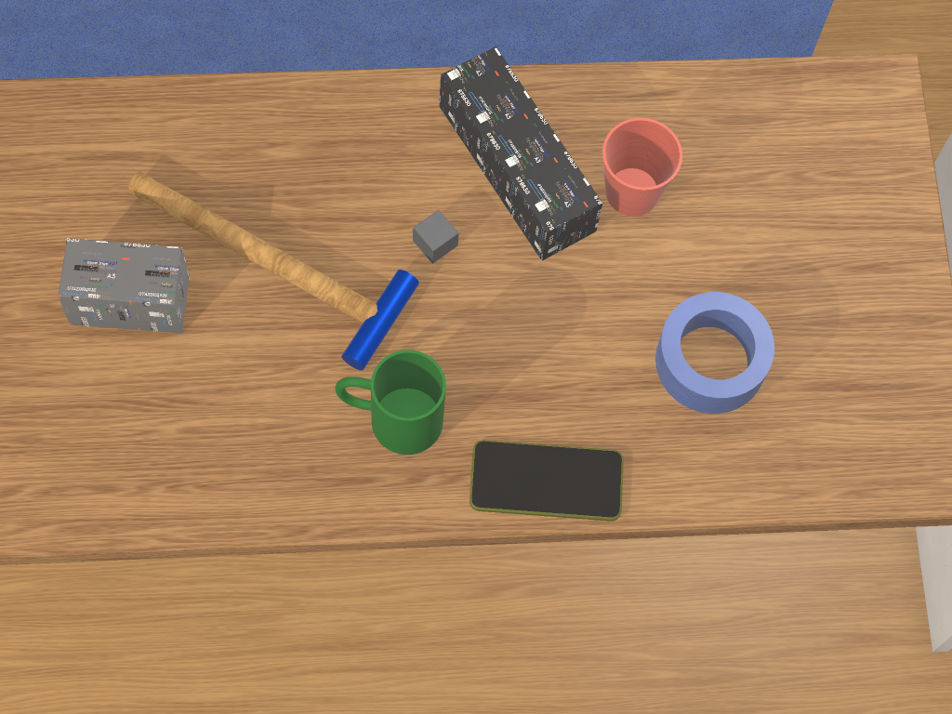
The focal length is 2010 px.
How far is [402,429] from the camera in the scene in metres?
1.948

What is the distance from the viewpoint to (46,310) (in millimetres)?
2058

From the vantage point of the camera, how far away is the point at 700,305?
2.038m

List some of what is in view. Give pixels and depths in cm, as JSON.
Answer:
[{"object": "phone", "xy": [547, 480], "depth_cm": 200.7}, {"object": "block", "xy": [435, 236], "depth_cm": 206.9}]

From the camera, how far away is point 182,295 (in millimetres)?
2036

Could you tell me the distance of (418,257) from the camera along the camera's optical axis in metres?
2.096

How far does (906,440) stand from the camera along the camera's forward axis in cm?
204.6

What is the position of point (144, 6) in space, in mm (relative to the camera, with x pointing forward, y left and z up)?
(2544, 420, 445)

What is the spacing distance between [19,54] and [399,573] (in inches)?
33.25

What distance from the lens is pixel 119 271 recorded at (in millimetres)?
1993

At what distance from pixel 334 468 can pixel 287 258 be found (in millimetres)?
224

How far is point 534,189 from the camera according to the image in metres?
2.051

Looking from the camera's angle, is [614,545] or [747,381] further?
[614,545]

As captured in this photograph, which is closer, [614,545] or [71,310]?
[71,310]

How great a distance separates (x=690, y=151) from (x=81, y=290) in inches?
26.04

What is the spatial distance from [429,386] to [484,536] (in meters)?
0.160

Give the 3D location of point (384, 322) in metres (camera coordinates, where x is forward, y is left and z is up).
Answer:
(2.043, 0.093, 0.035)
